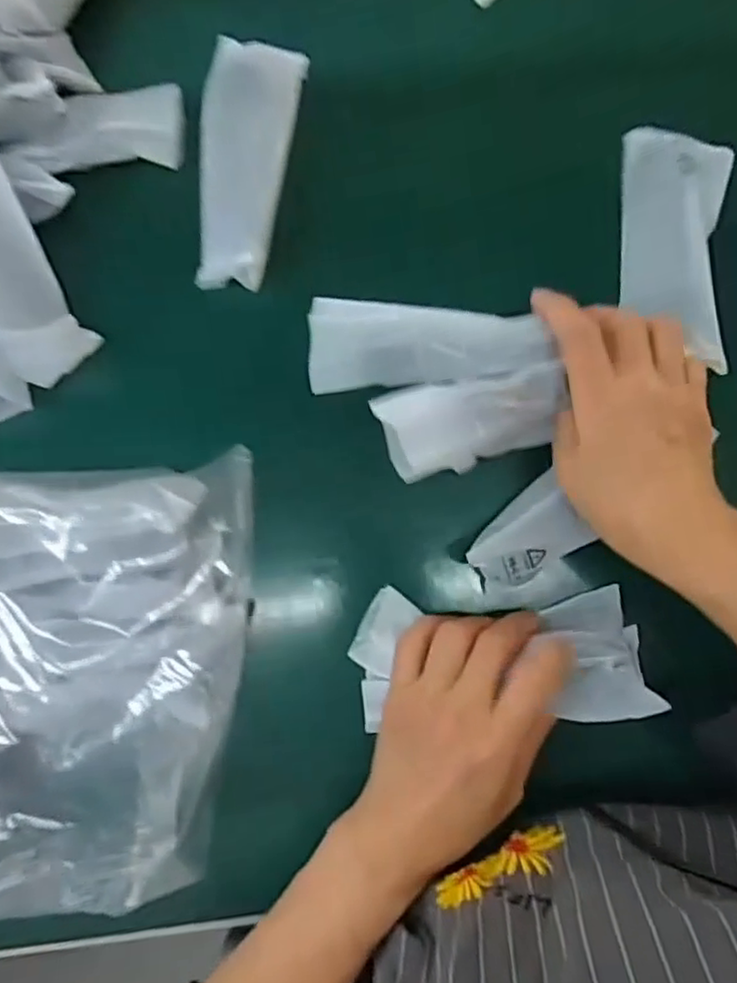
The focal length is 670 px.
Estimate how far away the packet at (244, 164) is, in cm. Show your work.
Edges: (262, 42), (209, 289)
Real span: about 14.4 cm
Span in pixels = sqrt((262 - 209)^2 + (289 - 42)^2) = 253 px
Distance = focal length * real span / span in pixels = 670 * 14.4 / 253 = 38.1 cm
